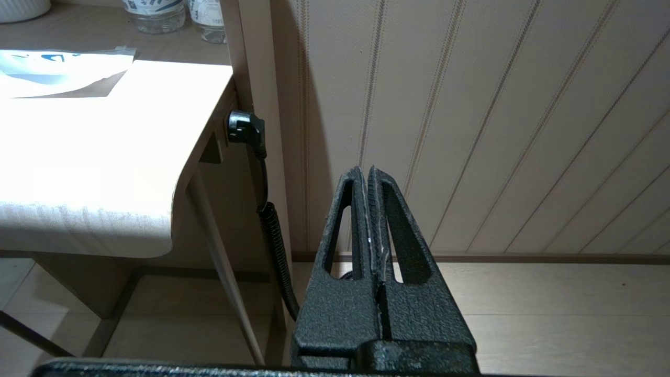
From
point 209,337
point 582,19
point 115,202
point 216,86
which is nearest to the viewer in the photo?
point 115,202

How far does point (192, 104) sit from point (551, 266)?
44.89 inches

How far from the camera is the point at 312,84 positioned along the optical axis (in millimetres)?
637

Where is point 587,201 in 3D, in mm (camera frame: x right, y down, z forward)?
(637, 32, 850)

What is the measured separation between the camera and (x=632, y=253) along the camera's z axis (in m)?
1.029

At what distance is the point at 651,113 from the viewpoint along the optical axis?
651 millimetres

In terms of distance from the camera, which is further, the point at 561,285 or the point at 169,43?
the point at 561,285

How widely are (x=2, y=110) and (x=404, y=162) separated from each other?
66.5 cm

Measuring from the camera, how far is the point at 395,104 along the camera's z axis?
0.668 meters

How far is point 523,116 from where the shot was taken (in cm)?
67.0

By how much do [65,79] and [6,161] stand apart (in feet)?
0.347

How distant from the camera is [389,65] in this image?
605 millimetres

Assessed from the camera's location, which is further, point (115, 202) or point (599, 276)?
point (599, 276)

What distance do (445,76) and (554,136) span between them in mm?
288

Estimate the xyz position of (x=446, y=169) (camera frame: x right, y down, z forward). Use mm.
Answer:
(257, -45, 794)

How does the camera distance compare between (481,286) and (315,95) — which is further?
(481,286)

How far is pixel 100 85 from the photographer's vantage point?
341 millimetres

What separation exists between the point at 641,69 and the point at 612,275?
0.731m

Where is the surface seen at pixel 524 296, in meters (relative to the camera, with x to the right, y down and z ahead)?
(0.553, 0.319, 0.988)

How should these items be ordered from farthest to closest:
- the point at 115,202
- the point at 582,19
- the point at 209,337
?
the point at 209,337 → the point at 582,19 → the point at 115,202

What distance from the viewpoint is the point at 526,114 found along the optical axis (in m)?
0.666

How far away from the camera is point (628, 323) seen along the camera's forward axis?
3.091 ft

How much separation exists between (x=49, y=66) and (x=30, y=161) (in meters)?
0.124
